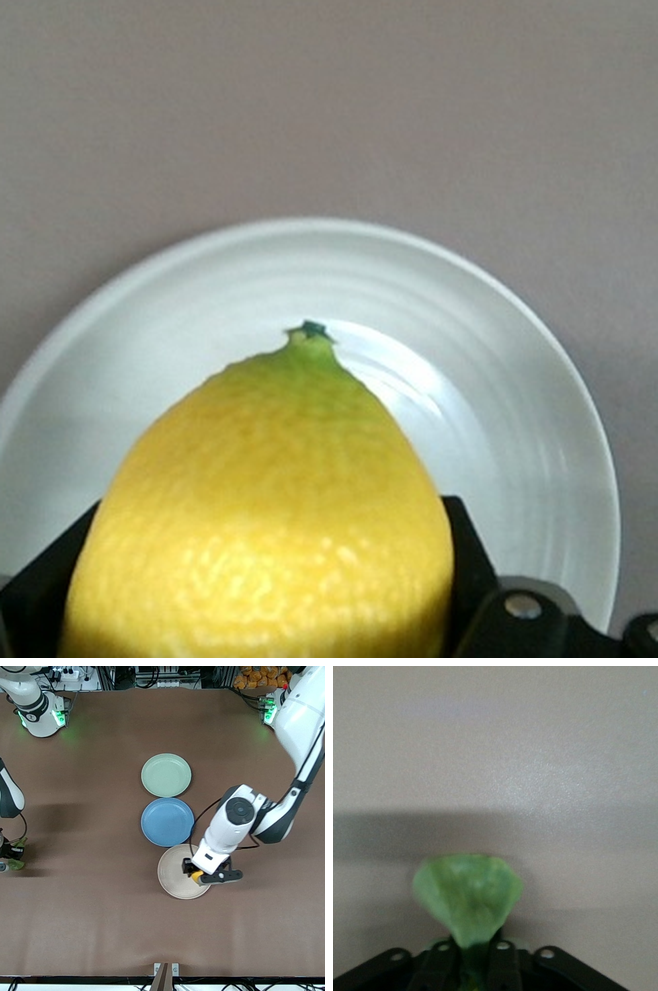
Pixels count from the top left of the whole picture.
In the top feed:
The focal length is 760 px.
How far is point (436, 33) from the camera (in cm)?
26.2
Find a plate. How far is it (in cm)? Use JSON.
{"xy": [512, 373], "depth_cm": 24.5}
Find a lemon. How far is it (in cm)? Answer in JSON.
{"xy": [261, 540], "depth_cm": 10.3}
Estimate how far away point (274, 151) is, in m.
0.25
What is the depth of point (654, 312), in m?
0.28
